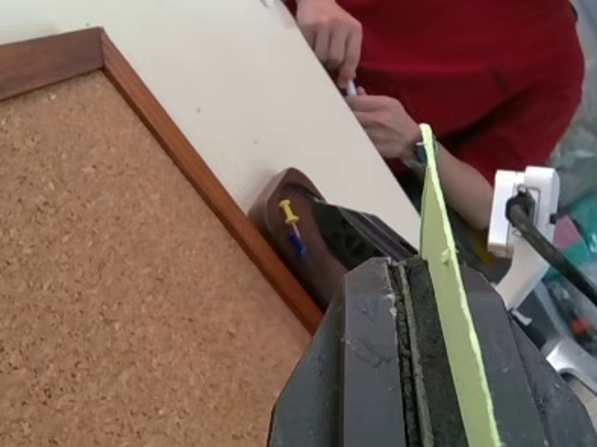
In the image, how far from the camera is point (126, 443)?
17.6cm

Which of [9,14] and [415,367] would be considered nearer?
[415,367]

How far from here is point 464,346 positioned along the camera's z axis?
0.064m

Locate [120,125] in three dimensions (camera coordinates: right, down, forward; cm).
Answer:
(-7.3, -4.1, 25.5)

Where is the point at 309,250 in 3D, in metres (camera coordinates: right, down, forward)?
(0.007, 0.015, 0.338)

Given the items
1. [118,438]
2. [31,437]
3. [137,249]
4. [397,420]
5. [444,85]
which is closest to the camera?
[397,420]

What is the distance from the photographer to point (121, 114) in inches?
10.24

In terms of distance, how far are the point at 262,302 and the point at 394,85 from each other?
2.086 feet

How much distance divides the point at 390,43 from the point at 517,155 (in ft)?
0.825

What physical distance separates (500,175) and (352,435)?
228 millimetres

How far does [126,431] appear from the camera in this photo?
0.178 m

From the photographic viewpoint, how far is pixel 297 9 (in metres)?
0.744

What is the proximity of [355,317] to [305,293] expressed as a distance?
9.37 inches

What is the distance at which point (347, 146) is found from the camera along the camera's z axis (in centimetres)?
60.4

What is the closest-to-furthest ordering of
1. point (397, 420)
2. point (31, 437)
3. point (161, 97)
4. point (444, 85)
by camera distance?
point (397, 420) → point (31, 437) → point (161, 97) → point (444, 85)

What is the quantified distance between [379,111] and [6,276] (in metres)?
0.600

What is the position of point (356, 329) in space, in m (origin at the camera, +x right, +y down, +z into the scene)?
(0.007, 0.013, 0.071)

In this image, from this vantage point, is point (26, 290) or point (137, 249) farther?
point (137, 249)

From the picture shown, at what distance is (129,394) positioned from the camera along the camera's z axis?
0.609ft

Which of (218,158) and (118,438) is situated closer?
(118,438)

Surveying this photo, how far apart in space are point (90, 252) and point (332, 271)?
17.2cm

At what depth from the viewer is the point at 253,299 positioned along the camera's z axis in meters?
0.272

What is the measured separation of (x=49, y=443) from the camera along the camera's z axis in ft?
0.515
